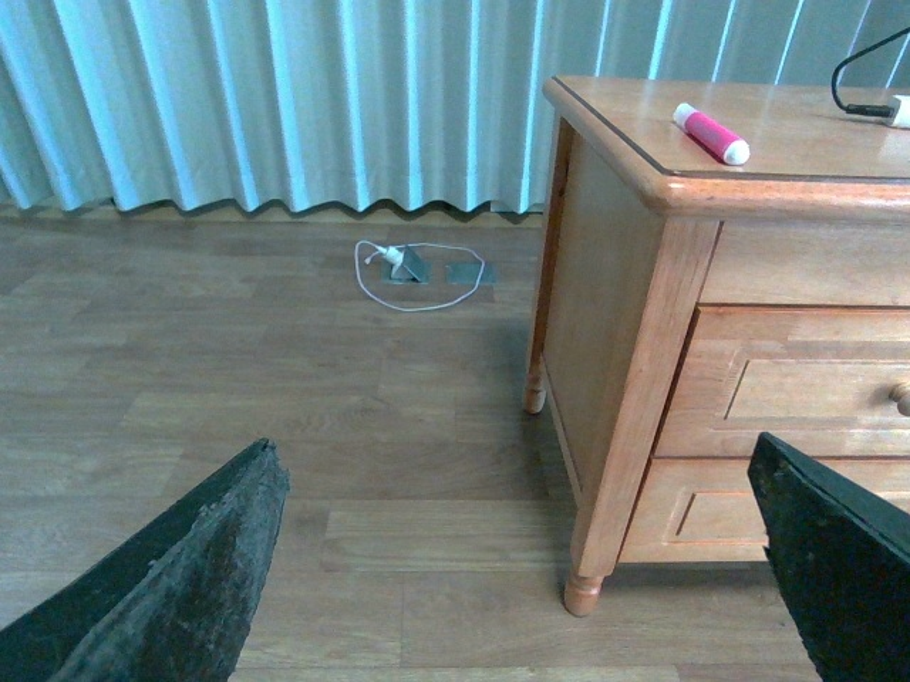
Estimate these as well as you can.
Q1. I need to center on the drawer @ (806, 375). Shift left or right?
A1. I'd say right.

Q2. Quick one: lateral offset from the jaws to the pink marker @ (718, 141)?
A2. Roughly 6.5 in to the right.

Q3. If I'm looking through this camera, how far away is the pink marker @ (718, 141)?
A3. I'd estimate 14.5 in.

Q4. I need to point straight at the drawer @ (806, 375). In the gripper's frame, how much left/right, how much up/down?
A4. Shift 10.4 in to the right and 6.5 in down.

